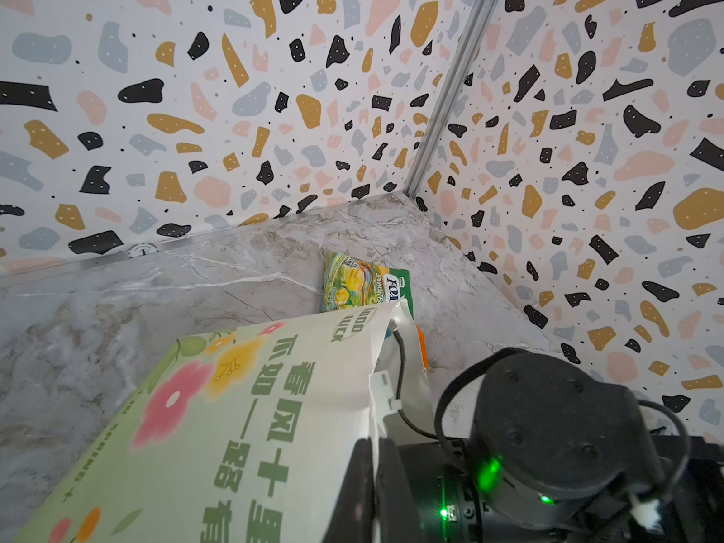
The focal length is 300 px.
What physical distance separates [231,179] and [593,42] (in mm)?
630

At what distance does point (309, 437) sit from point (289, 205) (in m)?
0.527

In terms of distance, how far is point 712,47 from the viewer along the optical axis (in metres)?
0.399

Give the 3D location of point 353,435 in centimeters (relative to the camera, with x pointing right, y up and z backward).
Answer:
(-0.4, -7.9, -15.2)

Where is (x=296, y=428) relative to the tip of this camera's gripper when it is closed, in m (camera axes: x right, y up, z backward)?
(-0.043, -0.031, -0.081)

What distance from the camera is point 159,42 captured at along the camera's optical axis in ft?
1.199

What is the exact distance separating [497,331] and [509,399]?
49.0 centimetres

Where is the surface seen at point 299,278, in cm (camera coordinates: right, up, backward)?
(-10.5, -1.2, -52.8)

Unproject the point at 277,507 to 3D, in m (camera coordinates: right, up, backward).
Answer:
(-0.042, -0.111, -0.151)

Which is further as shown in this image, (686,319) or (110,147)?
(686,319)

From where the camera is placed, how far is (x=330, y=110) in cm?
55.3

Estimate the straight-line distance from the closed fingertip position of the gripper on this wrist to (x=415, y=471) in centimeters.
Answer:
10.4

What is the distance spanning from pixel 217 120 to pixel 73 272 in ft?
0.899

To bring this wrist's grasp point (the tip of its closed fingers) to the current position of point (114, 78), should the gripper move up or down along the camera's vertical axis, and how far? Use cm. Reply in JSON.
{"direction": "up", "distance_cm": 25.4}

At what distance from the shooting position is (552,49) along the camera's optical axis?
0.526m

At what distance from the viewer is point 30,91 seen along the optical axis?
332 mm

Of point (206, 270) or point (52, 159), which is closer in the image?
point (52, 159)

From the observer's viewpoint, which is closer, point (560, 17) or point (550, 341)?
point (560, 17)

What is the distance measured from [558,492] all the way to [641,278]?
590 mm

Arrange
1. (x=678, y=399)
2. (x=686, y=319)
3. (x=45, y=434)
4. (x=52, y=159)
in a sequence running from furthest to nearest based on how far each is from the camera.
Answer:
(x=678, y=399)
(x=686, y=319)
(x=52, y=159)
(x=45, y=434)

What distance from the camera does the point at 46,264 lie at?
443 mm

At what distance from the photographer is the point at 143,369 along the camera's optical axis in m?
0.377

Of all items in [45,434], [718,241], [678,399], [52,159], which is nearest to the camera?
[45,434]

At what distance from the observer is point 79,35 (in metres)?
0.328

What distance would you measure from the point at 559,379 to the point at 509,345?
475 mm

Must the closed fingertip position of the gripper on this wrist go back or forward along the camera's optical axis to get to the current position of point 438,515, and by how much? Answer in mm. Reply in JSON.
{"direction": "forward", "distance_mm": 67}

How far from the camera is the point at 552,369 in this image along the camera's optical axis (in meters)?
0.135
